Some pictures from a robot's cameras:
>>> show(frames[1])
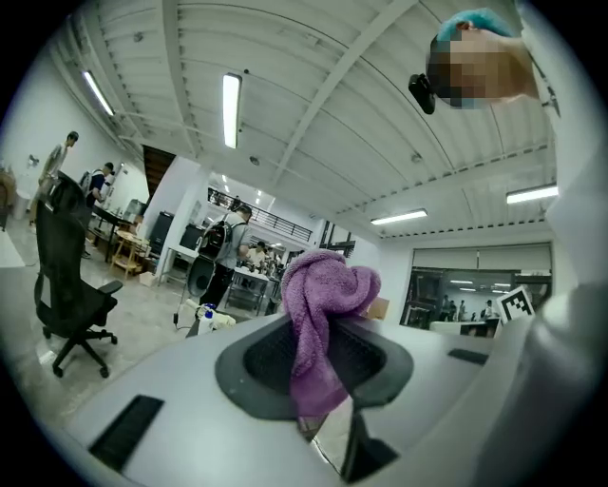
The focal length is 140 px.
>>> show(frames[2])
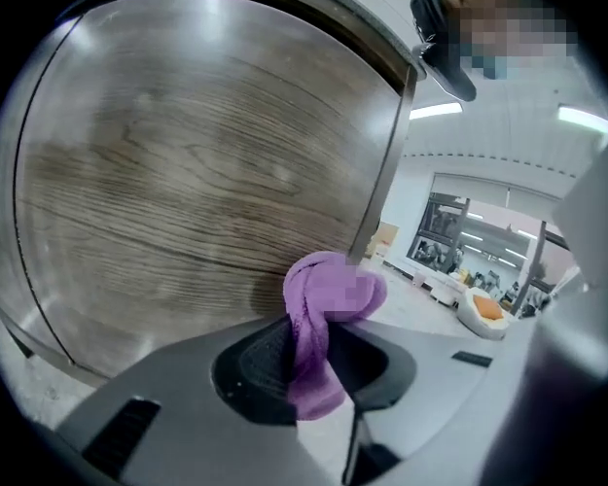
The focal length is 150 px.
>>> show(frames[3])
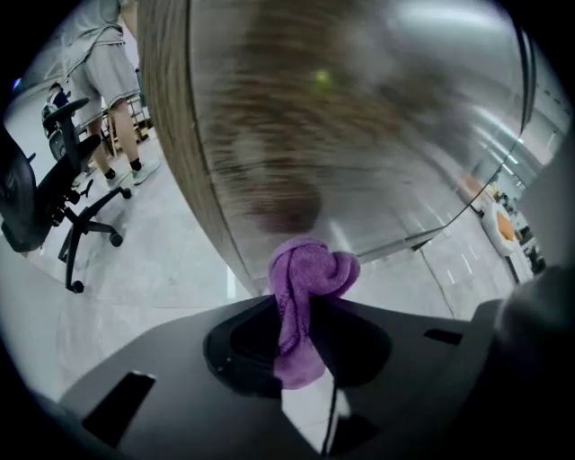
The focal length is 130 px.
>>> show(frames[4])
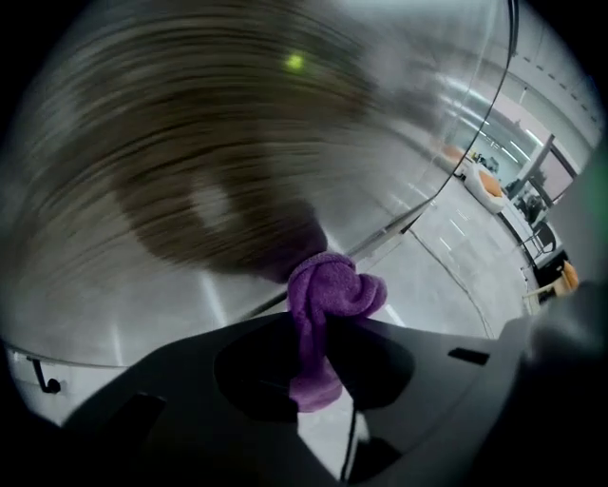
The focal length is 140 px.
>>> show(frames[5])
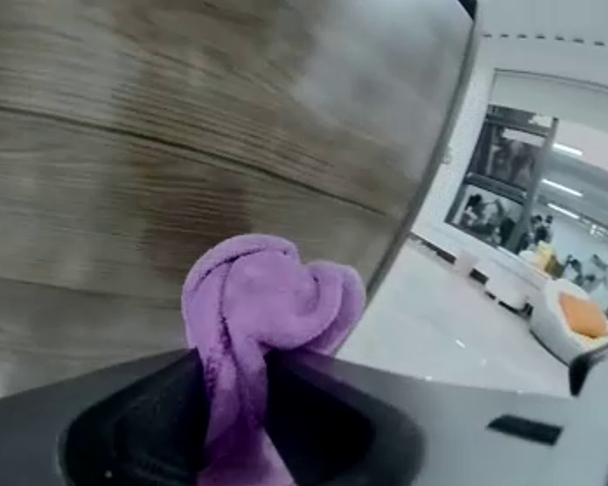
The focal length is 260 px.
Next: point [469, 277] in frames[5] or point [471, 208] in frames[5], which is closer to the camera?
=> point [469, 277] in frames[5]
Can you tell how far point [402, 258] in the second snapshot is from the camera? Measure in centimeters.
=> approximately 306 cm
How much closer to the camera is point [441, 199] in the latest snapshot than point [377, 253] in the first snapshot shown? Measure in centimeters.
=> 94 cm
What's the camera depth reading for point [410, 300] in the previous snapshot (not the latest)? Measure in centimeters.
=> approximately 40 cm
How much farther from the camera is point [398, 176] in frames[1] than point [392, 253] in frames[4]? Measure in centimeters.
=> 140 cm
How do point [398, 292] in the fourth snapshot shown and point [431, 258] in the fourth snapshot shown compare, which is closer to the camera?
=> point [398, 292] in the fourth snapshot shown
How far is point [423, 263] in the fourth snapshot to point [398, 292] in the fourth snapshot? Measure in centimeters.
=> approximately 21 cm
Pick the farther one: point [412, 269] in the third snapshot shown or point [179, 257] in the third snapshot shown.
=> point [412, 269] in the third snapshot shown
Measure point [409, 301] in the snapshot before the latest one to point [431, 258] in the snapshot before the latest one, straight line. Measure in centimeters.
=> approximately 27 cm
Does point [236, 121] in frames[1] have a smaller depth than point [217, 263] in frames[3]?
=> nope
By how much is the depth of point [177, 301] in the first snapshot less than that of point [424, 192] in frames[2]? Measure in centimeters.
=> 103 cm
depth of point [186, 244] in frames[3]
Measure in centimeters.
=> approximately 45 cm
